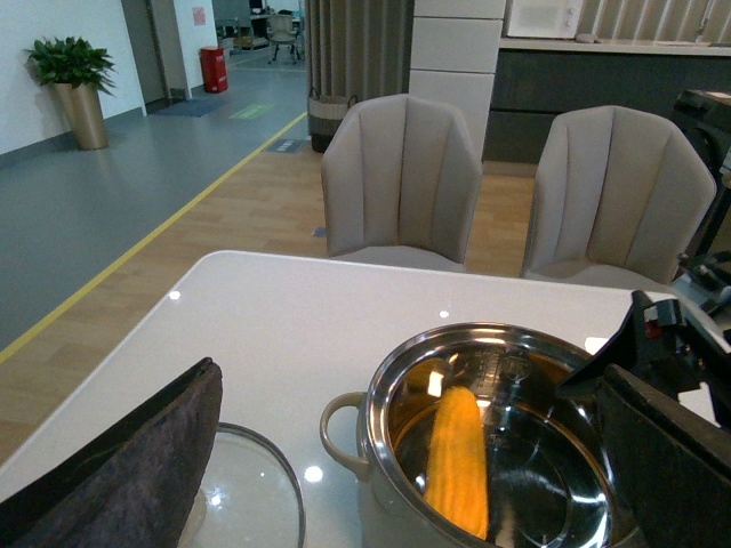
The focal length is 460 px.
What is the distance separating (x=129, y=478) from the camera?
0.067 metres

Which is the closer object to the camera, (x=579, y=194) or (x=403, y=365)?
(x=403, y=365)

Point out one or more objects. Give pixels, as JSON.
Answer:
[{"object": "glass lid", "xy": [244, 490]}]

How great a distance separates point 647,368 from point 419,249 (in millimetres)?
1272

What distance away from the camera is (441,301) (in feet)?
2.462

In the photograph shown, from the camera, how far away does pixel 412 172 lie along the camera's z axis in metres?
1.424

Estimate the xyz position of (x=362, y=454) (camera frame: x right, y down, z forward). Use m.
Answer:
(-0.001, 0.134, 0.349)

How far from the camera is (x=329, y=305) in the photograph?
2.442 feet

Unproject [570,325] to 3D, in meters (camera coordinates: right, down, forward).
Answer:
(0.316, 0.069, 0.696)

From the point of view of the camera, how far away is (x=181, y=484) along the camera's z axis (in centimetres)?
8.3

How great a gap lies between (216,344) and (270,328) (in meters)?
0.081

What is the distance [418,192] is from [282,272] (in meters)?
0.738

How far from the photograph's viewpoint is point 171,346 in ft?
2.137

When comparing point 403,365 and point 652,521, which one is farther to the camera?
point 403,365

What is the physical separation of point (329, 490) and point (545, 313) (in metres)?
0.451

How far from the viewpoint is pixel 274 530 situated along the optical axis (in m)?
0.417

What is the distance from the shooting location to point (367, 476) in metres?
0.341

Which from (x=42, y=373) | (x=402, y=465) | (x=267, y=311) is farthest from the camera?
(x=42, y=373)
